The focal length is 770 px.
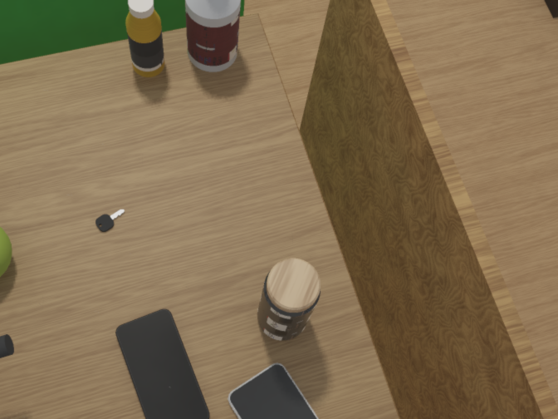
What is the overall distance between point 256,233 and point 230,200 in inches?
2.17

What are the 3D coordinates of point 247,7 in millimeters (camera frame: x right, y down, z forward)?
(-83, -523, 1991)

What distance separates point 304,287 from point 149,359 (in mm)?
220

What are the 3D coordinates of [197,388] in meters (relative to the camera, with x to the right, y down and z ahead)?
(-0.095, 0.208, 0.892)

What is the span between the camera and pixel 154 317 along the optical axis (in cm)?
92.0

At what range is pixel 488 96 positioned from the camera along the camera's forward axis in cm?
195.2

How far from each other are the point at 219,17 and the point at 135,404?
475 mm

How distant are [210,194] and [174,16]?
365 millimetres

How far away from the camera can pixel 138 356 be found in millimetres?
901

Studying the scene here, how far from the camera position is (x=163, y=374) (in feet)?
2.937

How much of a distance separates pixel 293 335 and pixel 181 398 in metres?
0.148

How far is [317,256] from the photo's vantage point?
3.199ft

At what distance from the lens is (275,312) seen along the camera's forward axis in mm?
823

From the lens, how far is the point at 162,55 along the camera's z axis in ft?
3.375

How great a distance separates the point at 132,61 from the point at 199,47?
0.316 ft

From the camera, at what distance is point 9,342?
2.591ft

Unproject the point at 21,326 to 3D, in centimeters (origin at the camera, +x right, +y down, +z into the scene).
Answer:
(-30.4, 13.8, 91.0)

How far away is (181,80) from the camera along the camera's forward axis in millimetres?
1055
